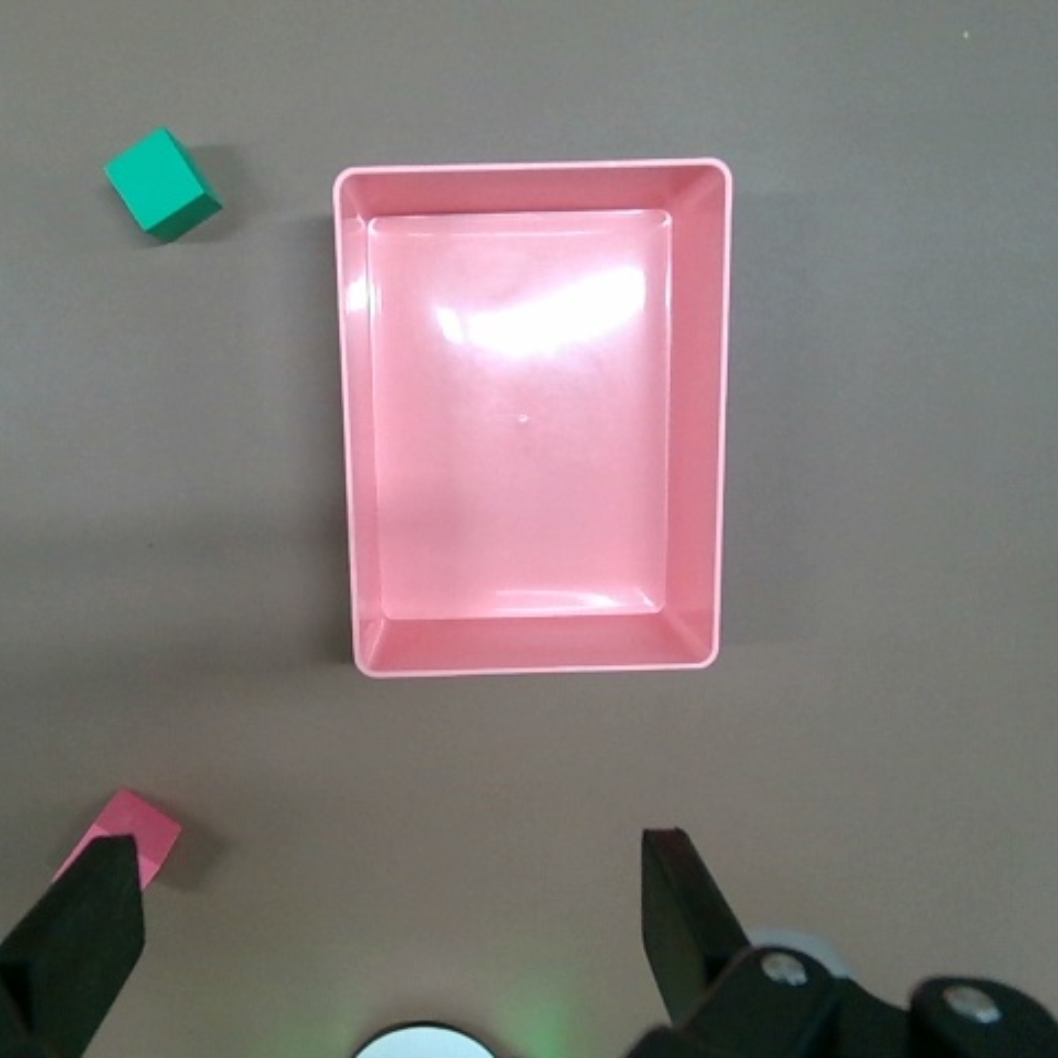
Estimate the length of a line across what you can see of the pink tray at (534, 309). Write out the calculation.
Actual span ~ 32.3 cm
Edges: (532, 166), (545, 668)
Span in pixels = sqrt((545 - 532)**2 + (668 - 166)**2) = 502 px
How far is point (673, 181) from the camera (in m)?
0.542
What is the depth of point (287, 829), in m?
0.693
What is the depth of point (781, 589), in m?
0.657
